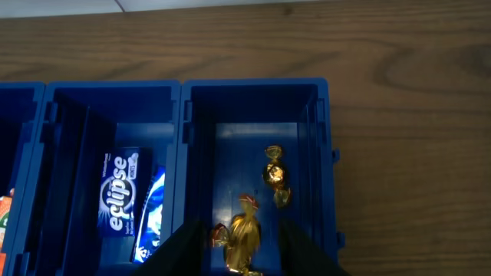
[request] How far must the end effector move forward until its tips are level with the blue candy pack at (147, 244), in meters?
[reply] I'd say 0.063 m.
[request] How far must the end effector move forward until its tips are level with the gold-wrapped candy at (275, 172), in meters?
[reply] I'd say 0.113 m.
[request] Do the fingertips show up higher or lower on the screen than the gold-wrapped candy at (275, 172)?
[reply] In the image, the fingertips appear lower than the gold-wrapped candy at (275, 172).
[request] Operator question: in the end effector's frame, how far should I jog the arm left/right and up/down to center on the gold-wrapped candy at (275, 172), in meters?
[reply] You'd move 0.025 m right and 0.059 m down.
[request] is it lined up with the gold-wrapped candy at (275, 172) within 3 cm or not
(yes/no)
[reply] no
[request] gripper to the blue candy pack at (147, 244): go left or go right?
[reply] Should be left.
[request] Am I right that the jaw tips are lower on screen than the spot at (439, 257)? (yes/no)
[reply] No.
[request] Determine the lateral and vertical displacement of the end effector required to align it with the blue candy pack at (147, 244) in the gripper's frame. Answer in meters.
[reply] Move 0.079 m left and 0.095 m down.
